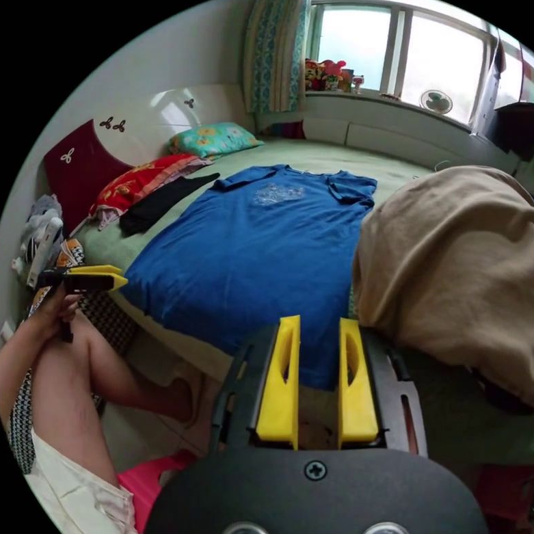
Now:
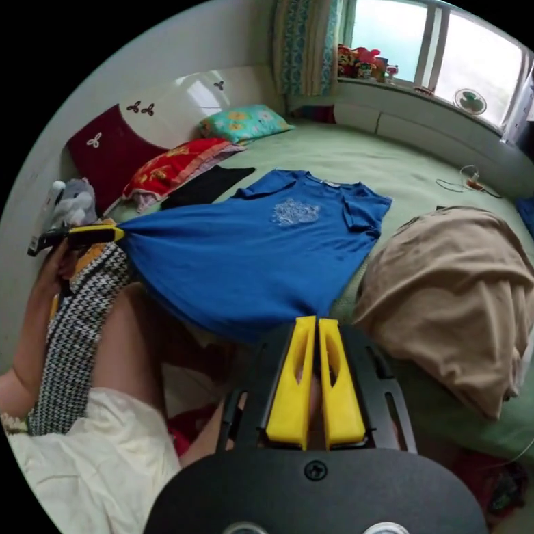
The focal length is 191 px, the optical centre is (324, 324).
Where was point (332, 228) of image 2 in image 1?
[321, 203]
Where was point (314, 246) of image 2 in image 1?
[300, 223]
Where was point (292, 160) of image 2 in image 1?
[265, 163]
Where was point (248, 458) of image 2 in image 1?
on the gripper
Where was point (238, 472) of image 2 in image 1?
on the gripper
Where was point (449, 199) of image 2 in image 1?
hidden
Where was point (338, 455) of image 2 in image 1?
on the gripper
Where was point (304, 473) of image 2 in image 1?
on the gripper
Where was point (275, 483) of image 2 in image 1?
on the gripper
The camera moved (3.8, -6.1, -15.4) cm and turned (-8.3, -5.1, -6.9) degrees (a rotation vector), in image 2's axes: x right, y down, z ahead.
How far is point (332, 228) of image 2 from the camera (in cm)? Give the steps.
Match in image 1: (321, 203)
Lens distortion: too large to triangulate
Depth ~ 53.9 cm
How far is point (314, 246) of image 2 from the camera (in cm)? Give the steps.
Match in image 1: (300, 223)
Lens distortion: too large to triangulate
Depth ~ 50.9 cm
